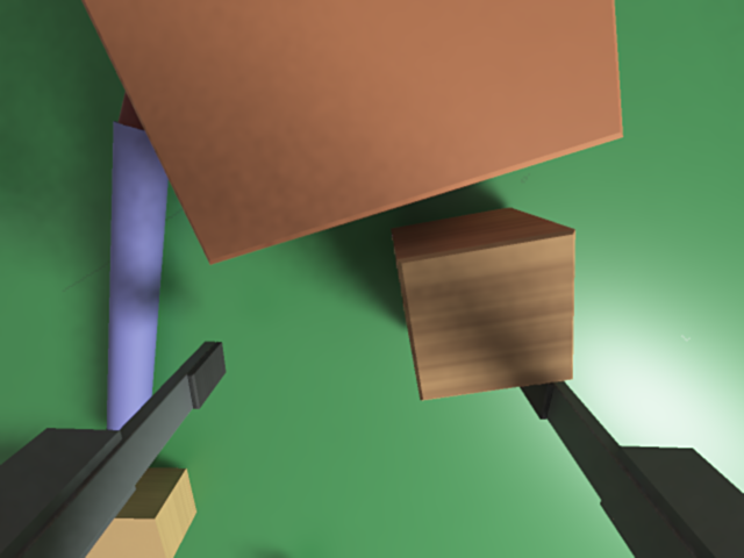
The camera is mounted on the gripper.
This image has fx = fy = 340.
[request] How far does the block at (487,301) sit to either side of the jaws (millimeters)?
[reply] right: 25 mm
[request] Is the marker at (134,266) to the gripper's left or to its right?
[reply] left
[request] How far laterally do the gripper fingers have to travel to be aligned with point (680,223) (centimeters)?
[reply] right: 9.3 cm
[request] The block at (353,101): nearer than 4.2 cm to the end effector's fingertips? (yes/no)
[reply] no
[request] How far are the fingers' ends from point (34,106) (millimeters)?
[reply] 119 mm
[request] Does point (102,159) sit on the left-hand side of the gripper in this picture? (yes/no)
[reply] yes
